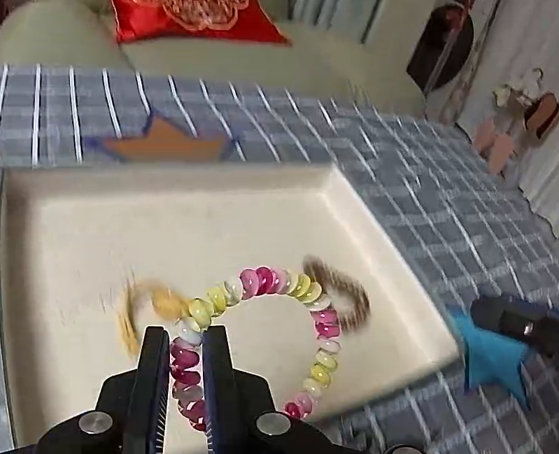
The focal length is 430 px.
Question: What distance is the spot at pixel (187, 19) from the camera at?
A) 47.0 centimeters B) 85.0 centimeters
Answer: B

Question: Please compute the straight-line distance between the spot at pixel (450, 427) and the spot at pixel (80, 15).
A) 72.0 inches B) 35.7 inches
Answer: B

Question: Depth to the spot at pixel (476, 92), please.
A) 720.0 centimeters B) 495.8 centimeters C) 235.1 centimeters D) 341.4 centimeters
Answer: C

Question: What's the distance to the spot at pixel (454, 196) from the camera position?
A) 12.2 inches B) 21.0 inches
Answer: B

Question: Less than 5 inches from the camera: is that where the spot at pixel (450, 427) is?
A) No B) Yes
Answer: A

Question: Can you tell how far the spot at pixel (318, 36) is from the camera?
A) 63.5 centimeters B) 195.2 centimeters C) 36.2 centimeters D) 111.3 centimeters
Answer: D

